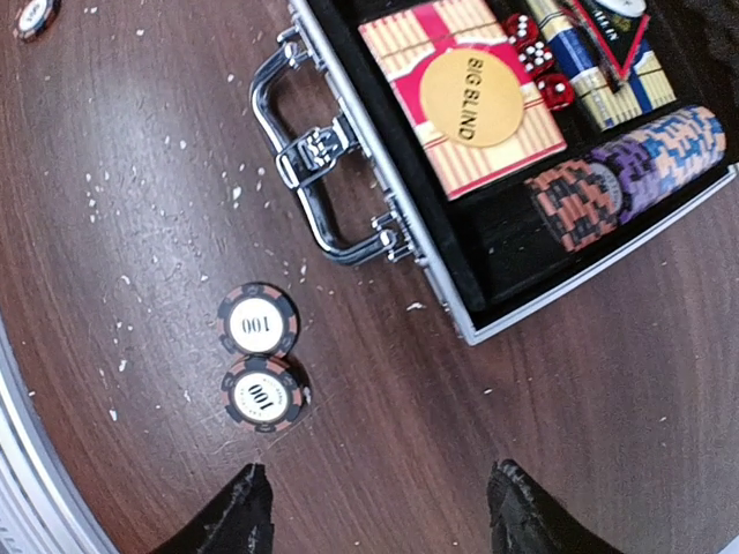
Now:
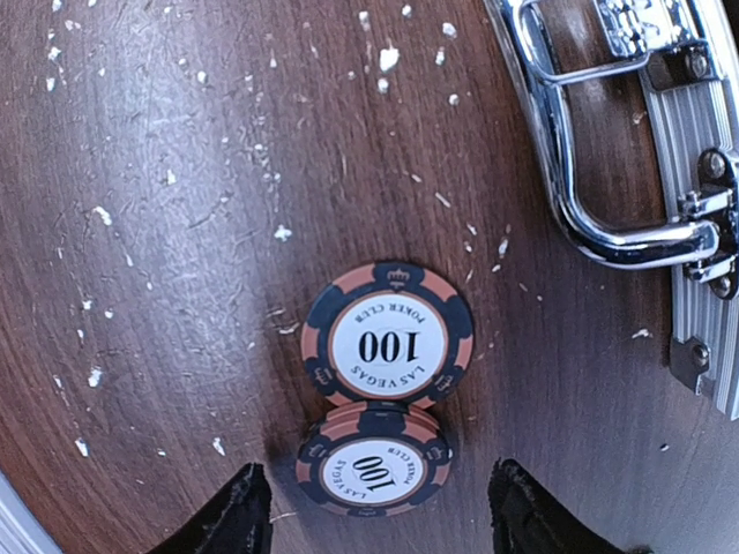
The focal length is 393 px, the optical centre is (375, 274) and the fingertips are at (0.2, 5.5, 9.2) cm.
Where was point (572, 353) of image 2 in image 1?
[364, 323]
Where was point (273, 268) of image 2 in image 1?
[201, 294]
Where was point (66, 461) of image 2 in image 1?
[102, 427]
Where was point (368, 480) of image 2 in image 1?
[259, 402]
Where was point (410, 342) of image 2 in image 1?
[265, 321]
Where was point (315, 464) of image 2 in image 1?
[229, 391]
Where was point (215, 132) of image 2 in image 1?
[171, 237]
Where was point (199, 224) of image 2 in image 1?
[169, 279]
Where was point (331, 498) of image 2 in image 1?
[243, 417]
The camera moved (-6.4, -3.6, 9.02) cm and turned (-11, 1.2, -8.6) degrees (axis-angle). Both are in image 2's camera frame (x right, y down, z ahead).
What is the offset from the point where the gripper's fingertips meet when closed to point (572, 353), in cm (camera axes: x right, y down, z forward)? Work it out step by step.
Match in image 1: (364, 323)
Lens distortion: too large to triangulate
Estimated depth ~ 9.7 cm
Right of the camera ~ 5.4 cm
Down from the camera ~ 2.2 cm
Offset = (right, down, depth) - fingertips = (5.4, 2.2, 9.7) - (0.2, 5.5, 9.2) = (5.2, -3.3, 0.5) cm
Between the fingers? no
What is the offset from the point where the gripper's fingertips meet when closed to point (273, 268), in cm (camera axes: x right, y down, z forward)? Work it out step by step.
Match in image 1: (201, 294)
Lens distortion: too large to triangulate
Estimated depth ~ 8.5 cm
Right of the camera = (x - centre x) * depth / focal length = (273 - 375) * 8.5 / 393 = -2.2 cm
Down from the camera = (y - centre y) * depth / focal length = (268 - 274) * 8.5 / 393 = -0.1 cm
Offset = (right, down, depth) - fingertips = (-2.2, -0.1, 8.5) - (0.2, 5.5, 9.2) = (-2.4, -5.6, -0.7) cm
Between the fingers? no
